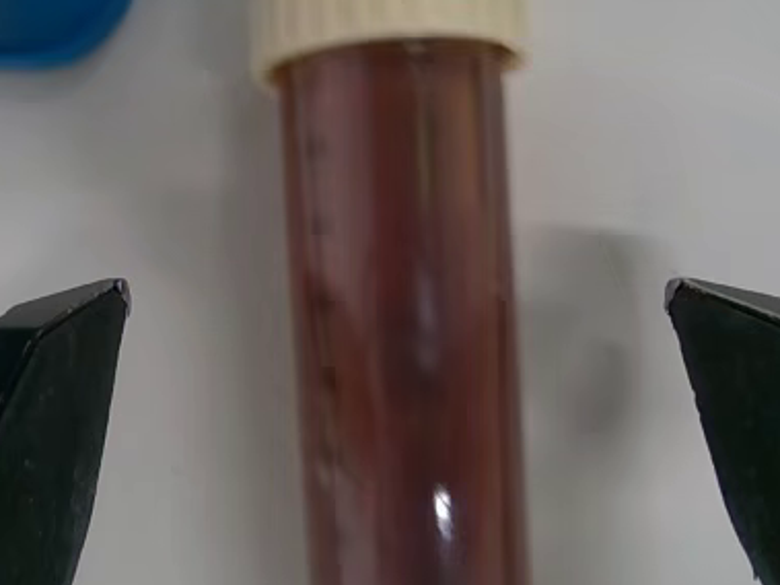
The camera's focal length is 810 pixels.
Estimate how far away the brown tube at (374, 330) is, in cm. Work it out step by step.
Real size ≈ 2.7 cm
Edge pixels: (294, 331), (512, 329)
Size in pixels = sqrt((512 - 294)^2 + (331 - 329)^2) = 218 px
Depth = focal length * real size / size in pixels = 810 * 2.7 / 218 = 10.0 cm
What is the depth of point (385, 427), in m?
0.095
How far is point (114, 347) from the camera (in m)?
0.097
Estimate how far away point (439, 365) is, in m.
0.094
